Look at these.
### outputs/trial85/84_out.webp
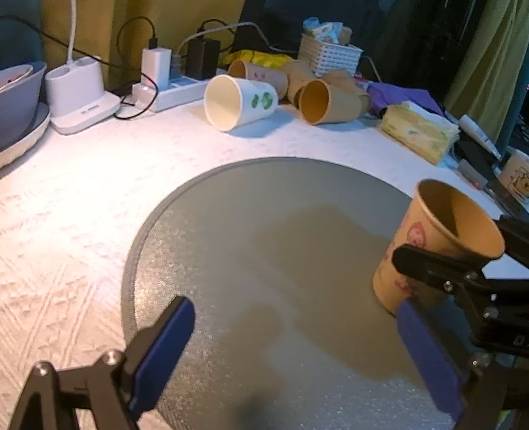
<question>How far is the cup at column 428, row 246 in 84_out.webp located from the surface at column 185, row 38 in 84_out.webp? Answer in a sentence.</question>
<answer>The cup at column 428, row 246 in 84_out.webp and the surface at column 185, row 38 in 84_out.webp sit about 42.3 cm from each other.</answer>
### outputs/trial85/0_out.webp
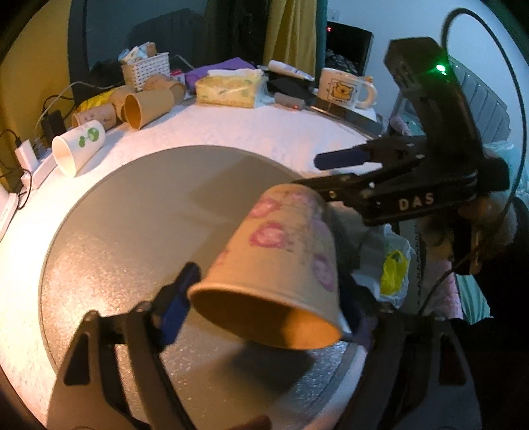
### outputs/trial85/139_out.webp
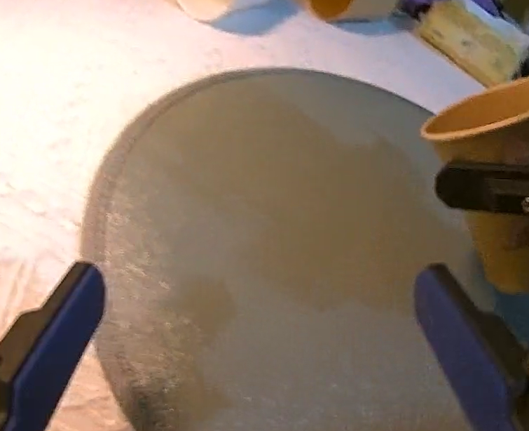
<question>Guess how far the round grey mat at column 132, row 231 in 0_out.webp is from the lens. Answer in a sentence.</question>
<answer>The image puts the round grey mat at column 132, row 231 in 0_out.webp at a depth of 15.4 cm.</answer>
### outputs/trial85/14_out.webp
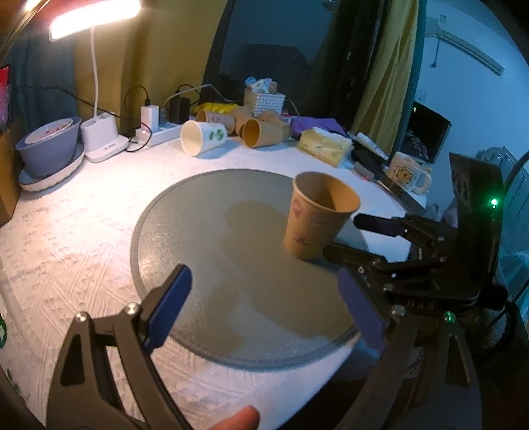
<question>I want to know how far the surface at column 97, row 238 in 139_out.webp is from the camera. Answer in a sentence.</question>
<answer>The surface at column 97, row 238 in 139_out.webp sits 16.5 cm from the camera.</answer>
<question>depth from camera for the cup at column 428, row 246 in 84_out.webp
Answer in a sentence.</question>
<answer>From the lens, the cup at column 428, row 246 in 84_out.webp is about 13.6 cm away.</answer>
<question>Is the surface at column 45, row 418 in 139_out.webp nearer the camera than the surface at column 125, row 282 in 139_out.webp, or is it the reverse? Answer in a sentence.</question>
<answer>Measured from the camera, the closer of the surface at column 45, row 418 in 139_out.webp and the surface at column 125, row 282 in 139_out.webp is the surface at column 45, row 418 in 139_out.webp.</answer>
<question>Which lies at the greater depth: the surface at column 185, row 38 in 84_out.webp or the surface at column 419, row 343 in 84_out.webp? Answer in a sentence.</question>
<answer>Given the surface at column 185, row 38 in 84_out.webp and the surface at column 419, row 343 in 84_out.webp, the farther one from the lens is the surface at column 185, row 38 in 84_out.webp.</answer>
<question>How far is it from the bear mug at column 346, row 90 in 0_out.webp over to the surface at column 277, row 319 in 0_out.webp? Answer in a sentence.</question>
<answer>The real-world distance between the bear mug at column 346, row 90 in 0_out.webp and the surface at column 277, row 319 in 0_out.webp is approximately 44.2 cm.</answer>
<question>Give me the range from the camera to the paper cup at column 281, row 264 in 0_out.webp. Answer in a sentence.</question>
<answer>The paper cup at column 281, row 264 in 0_out.webp sits 6.7 cm from the camera.</answer>
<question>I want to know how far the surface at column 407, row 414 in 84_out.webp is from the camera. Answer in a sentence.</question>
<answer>The surface at column 407, row 414 in 84_out.webp lies at roughly 12.3 cm from the camera.</answer>
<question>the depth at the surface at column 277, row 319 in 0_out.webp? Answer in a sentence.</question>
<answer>The surface at column 277, row 319 in 0_out.webp is at a depth of 10.6 cm.</answer>
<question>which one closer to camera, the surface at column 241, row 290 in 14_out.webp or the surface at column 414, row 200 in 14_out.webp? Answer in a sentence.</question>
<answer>Checking the surface at column 241, row 290 in 14_out.webp against the surface at column 414, row 200 in 14_out.webp, the one with less depth is the surface at column 241, row 290 in 14_out.webp.</answer>
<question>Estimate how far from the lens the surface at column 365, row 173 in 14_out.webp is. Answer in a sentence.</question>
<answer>The image puts the surface at column 365, row 173 in 14_out.webp at a depth of 44.5 cm.</answer>
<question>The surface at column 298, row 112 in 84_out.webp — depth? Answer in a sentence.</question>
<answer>Along the camera's viewing axis, the surface at column 298, row 112 in 84_out.webp is 43.4 cm out.</answer>
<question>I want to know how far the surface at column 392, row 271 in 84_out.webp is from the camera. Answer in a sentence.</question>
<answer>The surface at column 392, row 271 in 84_out.webp lies at roughly 17.1 cm from the camera.</answer>
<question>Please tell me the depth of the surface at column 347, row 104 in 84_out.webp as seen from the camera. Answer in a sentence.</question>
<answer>From the lens, the surface at column 347, row 104 in 84_out.webp is about 38.9 cm away.</answer>
